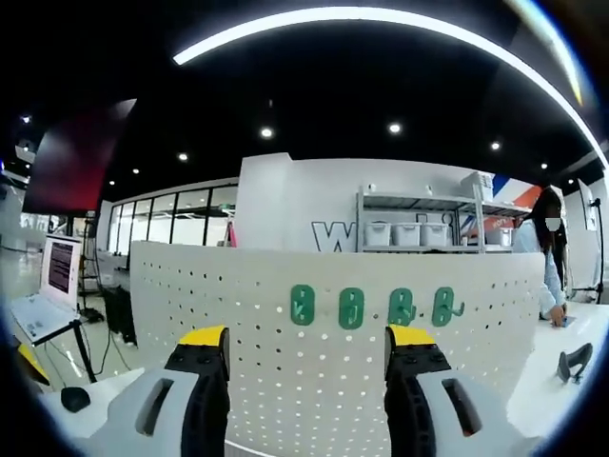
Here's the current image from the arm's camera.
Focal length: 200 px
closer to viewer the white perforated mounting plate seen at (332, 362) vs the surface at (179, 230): white perforated mounting plate seen at (332, 362)
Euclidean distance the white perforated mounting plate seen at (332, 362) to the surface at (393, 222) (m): 2.60
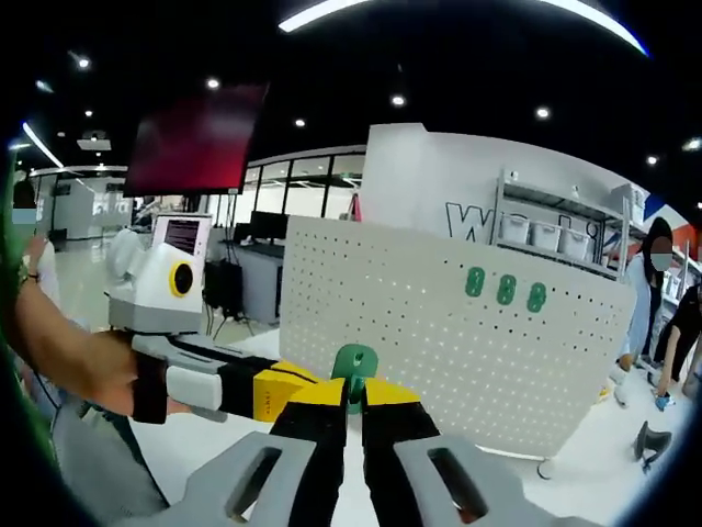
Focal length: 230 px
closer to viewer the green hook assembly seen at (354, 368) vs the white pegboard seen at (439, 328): green hook assembly
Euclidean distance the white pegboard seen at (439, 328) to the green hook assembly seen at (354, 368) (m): 0.26
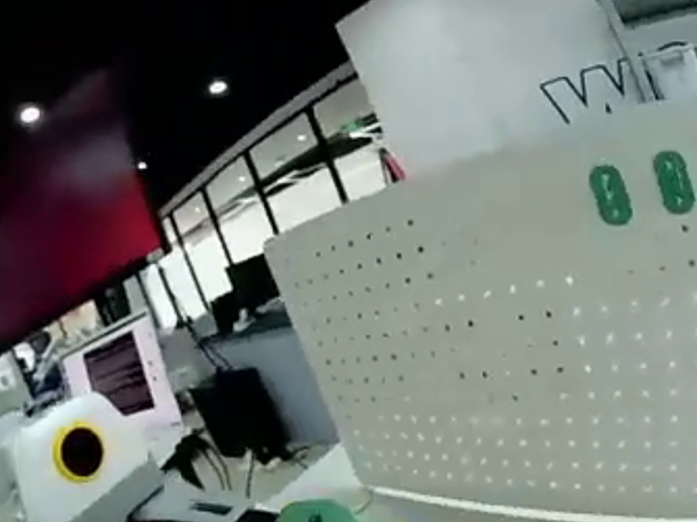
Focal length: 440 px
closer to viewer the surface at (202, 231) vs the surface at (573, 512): surface at (573, 512)
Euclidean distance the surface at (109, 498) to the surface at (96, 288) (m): 0.59
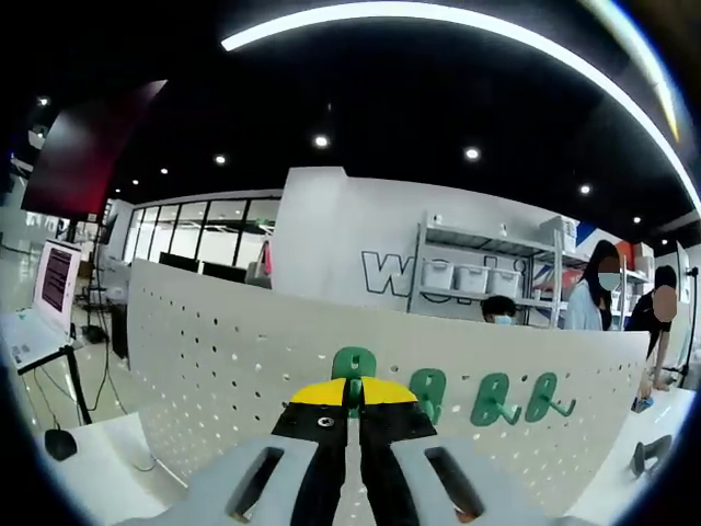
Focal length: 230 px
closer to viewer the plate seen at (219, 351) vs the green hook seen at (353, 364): green hook
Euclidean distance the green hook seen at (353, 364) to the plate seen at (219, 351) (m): 0.13
